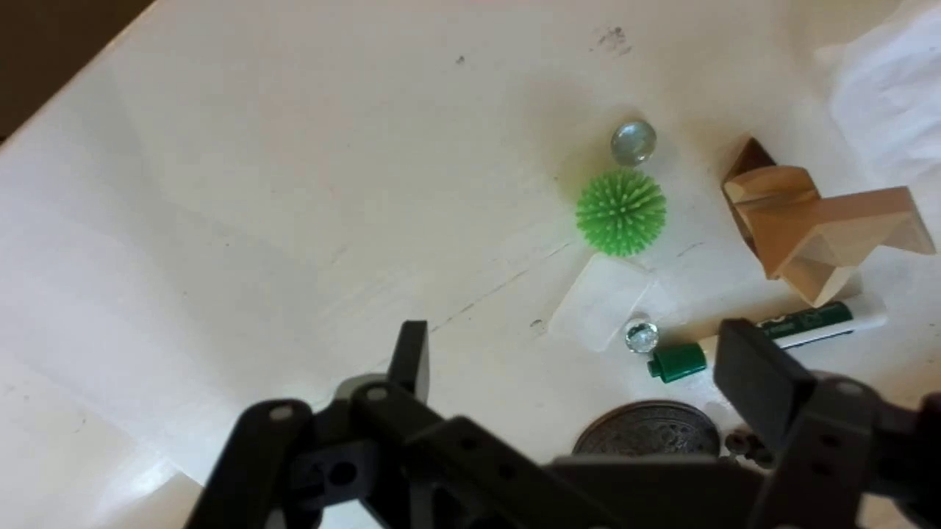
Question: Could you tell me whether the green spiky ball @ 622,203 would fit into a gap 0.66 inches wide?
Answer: no

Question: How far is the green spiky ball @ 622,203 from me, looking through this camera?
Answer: The depth is 225 millimeters.

